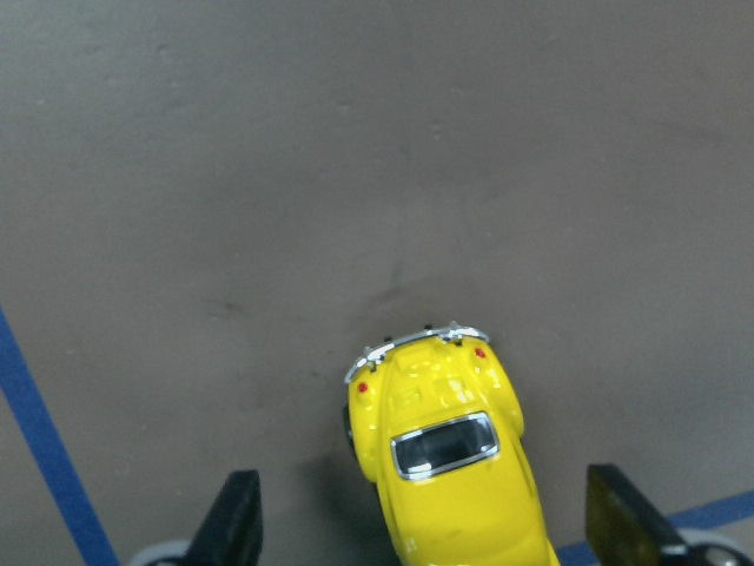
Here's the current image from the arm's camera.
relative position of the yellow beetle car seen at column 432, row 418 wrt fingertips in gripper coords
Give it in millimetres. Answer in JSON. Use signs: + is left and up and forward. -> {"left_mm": -1, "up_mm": 28, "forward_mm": -22}
